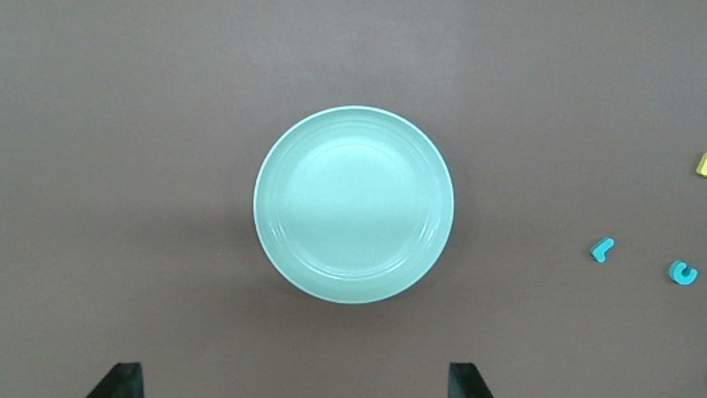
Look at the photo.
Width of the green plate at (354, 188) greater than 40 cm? No.
